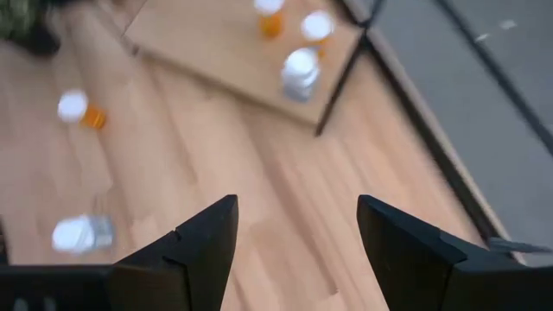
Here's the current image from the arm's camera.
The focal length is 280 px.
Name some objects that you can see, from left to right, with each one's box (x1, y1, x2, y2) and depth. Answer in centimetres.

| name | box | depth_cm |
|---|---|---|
| clear bottle with white cap | [52, 215, 114, 255] | 40.0 |
| orange pill bottle | [58, 90, 106, 130] | 45.5 |
| wooden shelf | [125, 0, 360, 125] | 50.3 |
| clear bottle with white cap | [282, 48, 320, 103] | 39.2 |

